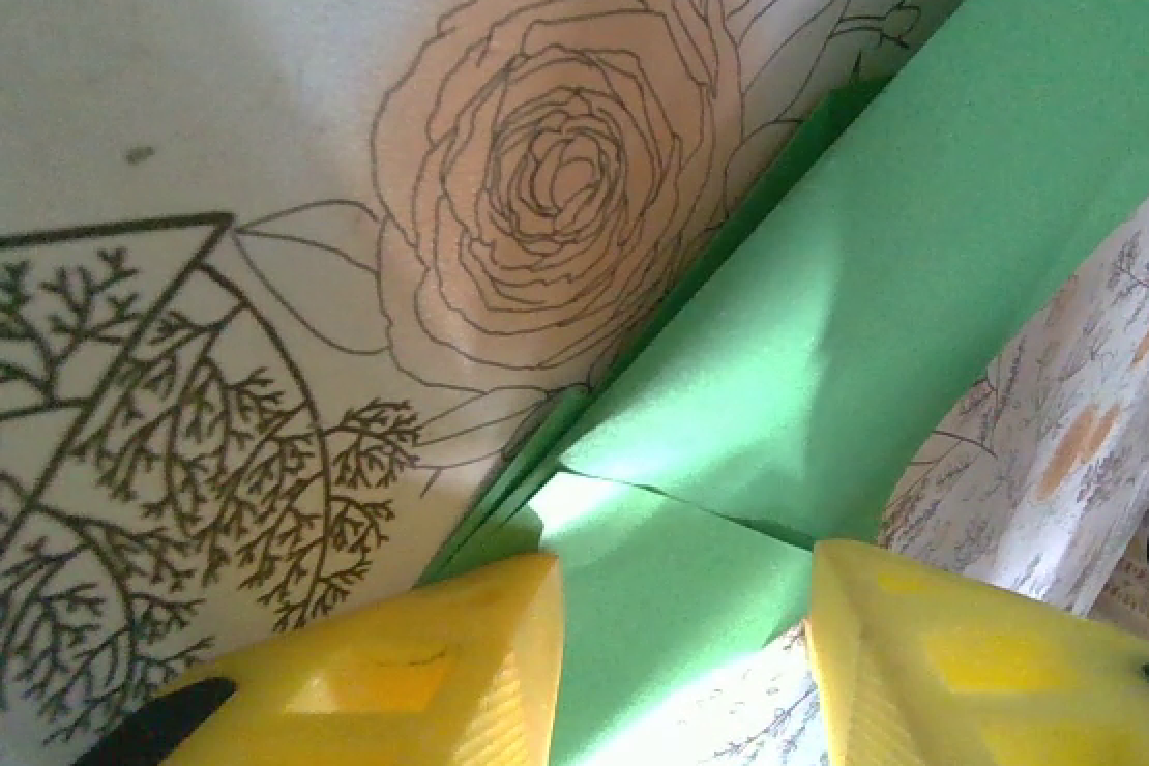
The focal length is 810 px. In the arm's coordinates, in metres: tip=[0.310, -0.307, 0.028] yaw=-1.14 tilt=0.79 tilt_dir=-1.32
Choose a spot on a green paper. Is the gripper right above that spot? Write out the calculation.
Green paper: at (779, 406)
Spot straight below the gripper: (631, 539)
Offset right in the picture: about 0.022 m
Offset up in the picture: about 0.011 m
Picture right, in the arm's axes = (cos(yaw), sin(yaw)) = (cos(-1.14), sin(-1.14)) = (0.418, -0.909)
Picture up, in the arm's axes = (-sin(yaw), cos(yaw)) = (0.909, 0.418)
Move = offset right * picture right + offset up * picture up = 0.022 * (0.418, -0.909) + 0.011 * (0.909, 0.418) = (0.019, -0.015) m
Goal = tip + move = (0.310, -0.307) + (0.019, -0.015) = (0.329, -0.322) m
Length of the move = sqrt(0.019^2 + (-0.015)^2) = 0.024 m
Lined up (within 0.02 m)? 0.024 >= 0.02, so no
